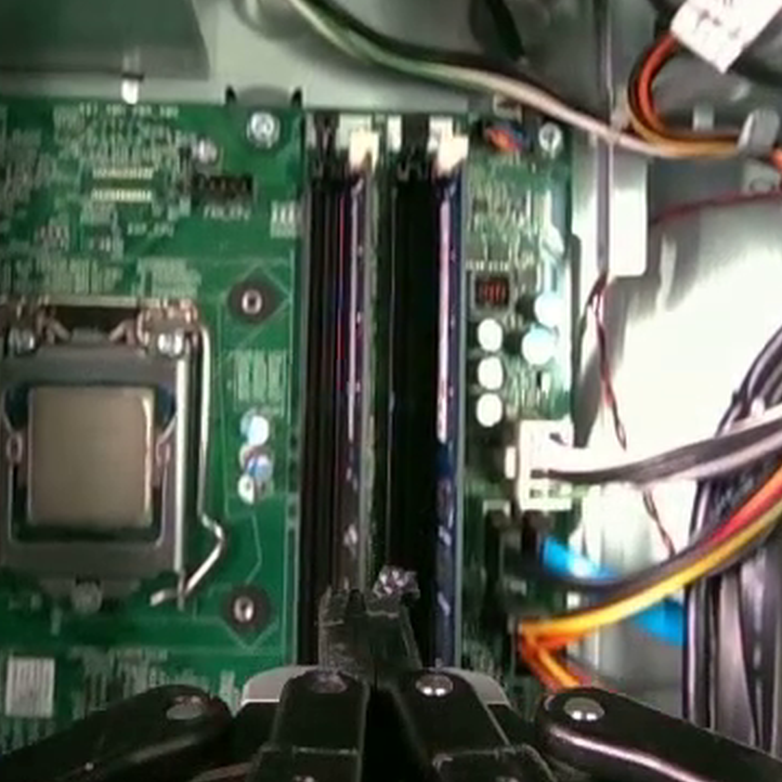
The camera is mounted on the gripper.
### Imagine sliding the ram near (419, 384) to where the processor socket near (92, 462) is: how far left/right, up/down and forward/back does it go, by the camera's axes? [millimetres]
left: 78 / down: 19 / back: 1

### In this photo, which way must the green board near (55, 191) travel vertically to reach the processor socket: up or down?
down

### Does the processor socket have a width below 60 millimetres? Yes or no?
Yes

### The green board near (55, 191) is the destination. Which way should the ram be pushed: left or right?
left

